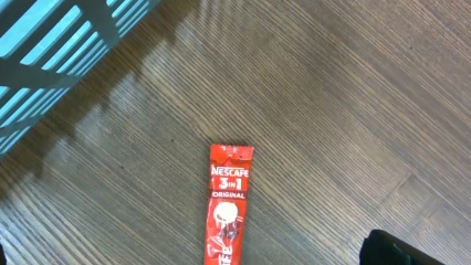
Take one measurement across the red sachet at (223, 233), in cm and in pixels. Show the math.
Real size: about 2.8 cm
Edges: (206, 232), (242, 236)
Size in pixels = sqrt((242 - 206)^2 + (236 - 232)^2) = 36 px
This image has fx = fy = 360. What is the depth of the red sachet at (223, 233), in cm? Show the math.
Depth = focal length * real size / size in pixels = 360 * 2.8 / 36 = 28.0 cm
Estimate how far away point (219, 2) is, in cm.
29.0
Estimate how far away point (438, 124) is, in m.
0.300
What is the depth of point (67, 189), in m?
0.286
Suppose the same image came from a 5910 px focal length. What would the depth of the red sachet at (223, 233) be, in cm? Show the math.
Depth = focal length * real size / size in pixels = 5910 * 2.8 / 36 = 459.7 cm
